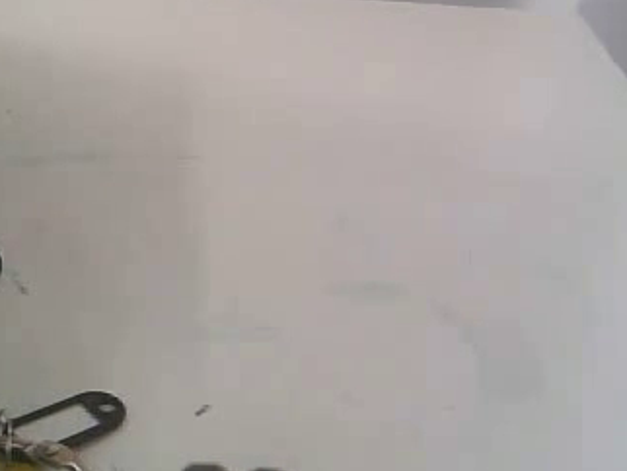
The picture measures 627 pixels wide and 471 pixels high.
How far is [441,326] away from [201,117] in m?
0.208

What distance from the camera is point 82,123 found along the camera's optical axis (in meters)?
0.527

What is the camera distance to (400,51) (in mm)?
646

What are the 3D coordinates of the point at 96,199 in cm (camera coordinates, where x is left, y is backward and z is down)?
(10.7, -46.6, -1.8)

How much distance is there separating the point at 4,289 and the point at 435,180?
229mm

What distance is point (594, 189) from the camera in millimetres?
518

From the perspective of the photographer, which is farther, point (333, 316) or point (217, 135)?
point (217, 135)

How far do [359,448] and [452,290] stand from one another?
0.109m

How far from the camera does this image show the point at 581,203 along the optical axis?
506 mm

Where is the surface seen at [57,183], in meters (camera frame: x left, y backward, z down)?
(0.128, -0.474, -0.026)

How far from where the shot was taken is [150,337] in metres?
0.385

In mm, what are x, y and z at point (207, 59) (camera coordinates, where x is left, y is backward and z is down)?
(67, -611, -111)

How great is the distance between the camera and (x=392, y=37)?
66.4cm

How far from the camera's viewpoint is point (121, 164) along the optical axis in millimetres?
494

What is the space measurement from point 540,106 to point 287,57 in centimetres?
16.0

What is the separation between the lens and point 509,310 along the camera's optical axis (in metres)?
0.424

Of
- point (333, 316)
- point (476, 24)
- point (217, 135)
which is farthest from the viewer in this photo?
point (476, 24)

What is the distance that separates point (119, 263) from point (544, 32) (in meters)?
0.400

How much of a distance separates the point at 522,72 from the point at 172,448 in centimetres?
39.2

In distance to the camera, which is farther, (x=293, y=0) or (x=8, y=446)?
(x=293, y=0)

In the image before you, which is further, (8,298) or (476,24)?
(476,24)

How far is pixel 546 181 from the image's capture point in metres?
0.520

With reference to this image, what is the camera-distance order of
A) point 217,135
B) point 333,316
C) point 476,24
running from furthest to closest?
point 476,24 → point 217,135 → point 333,316
